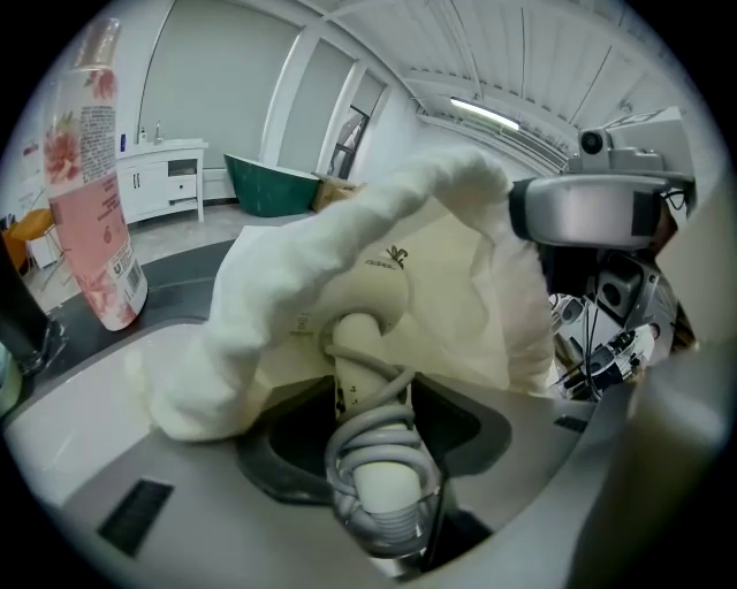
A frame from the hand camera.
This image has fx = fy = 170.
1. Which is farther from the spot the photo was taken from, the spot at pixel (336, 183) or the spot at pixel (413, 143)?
The spot at pixel (413, 143).
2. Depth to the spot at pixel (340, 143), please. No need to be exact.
Approx. 258 centimeters.
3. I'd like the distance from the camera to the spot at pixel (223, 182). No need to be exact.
Approx. 152 centimeters.
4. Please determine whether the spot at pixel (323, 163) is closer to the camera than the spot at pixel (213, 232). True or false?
False.
